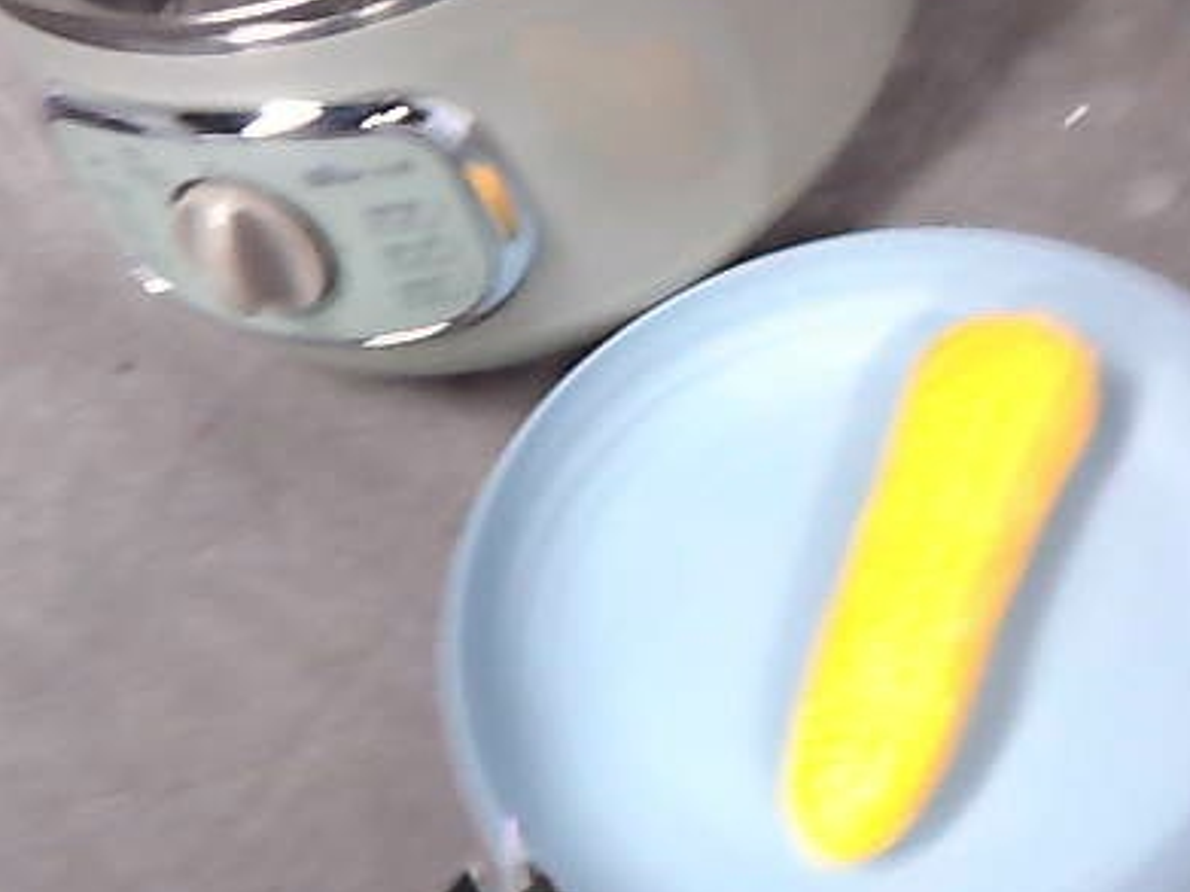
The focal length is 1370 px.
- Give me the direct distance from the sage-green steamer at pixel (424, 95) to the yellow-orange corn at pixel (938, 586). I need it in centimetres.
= 15.0
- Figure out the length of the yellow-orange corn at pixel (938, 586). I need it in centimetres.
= 13.4
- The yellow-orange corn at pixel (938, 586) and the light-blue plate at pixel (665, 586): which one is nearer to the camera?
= yellow-orange corn
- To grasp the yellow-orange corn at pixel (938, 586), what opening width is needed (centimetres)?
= 3.5
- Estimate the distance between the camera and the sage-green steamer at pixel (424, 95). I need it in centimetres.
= 29.1
